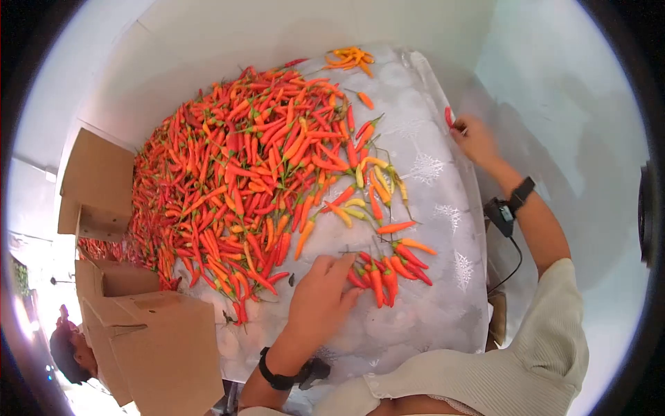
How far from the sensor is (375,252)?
0.310 metres

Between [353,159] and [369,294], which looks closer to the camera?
[369,294]

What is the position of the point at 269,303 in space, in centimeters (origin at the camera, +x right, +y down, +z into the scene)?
(-10.8, 15.4, 33.6)

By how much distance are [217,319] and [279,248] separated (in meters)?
0.217

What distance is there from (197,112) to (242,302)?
1.343 ft

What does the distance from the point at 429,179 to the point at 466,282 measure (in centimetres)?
17.4

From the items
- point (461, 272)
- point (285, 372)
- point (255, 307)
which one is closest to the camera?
point (285, 372)

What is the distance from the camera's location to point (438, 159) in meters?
0.311

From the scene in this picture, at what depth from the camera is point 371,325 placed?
0.297m

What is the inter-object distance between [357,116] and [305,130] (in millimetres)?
102

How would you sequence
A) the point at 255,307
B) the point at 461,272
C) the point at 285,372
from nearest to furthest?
the point at 285,372, the point at 461,272, the point at 255,307

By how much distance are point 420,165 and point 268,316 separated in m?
0.364

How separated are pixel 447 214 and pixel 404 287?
131 mm

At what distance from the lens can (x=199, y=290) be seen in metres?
0.374

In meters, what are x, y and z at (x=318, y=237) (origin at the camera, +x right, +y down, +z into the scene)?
(-0.022, 0.036, 0.338)

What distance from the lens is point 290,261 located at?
1.124 feet

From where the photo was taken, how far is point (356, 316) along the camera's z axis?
30.4cm

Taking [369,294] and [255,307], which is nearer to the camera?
[369,294]

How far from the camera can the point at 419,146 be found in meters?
0.323

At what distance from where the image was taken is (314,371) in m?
0.269

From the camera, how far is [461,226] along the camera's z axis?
11.35 inches

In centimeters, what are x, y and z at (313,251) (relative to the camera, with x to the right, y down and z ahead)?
(-3.1, 6.0, 33.9)
